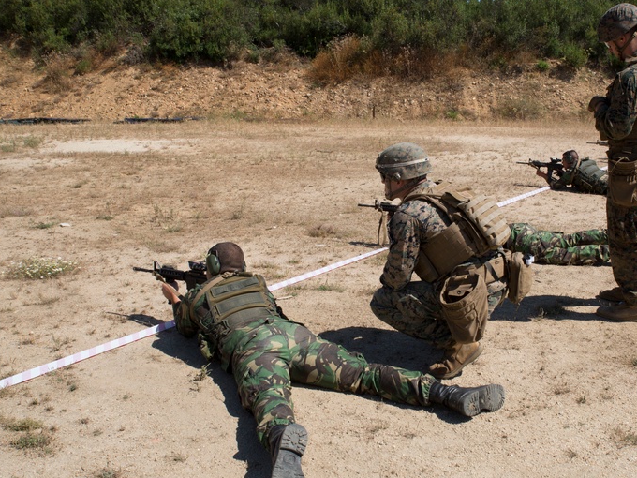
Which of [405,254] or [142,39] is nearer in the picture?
[405,254]

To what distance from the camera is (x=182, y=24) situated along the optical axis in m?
27.6

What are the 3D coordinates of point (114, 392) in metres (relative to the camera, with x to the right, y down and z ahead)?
(-1.33, 1.00, 4.63)

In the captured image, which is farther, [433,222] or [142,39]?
[142,39]

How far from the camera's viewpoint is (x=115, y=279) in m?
6.87

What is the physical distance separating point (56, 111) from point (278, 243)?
2133cm

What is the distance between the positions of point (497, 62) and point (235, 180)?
1744 centimetres

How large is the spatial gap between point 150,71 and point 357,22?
332 inches

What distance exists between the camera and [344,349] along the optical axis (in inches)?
187

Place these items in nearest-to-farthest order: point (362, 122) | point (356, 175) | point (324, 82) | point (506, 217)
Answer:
point (506, 217)
point (356, 175)
point (362, 122)
point (324, 82)

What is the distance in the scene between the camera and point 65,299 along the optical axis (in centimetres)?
638

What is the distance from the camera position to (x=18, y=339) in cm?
552

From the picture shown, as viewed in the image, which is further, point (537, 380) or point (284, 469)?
point (537, 380)

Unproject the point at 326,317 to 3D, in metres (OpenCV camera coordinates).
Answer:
(0.07, 0.65, 5.80)

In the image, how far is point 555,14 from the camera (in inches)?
1032

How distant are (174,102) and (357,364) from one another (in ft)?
76.5

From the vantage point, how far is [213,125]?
1953 cm

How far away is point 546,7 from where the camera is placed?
1038 inches

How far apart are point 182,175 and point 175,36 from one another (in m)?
17.5

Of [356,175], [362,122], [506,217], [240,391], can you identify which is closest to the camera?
[240,391]

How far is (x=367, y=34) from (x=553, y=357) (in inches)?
964

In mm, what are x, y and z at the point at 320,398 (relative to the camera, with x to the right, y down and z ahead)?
(17, 1009, 4396)

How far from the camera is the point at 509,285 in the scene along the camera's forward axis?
458 cm
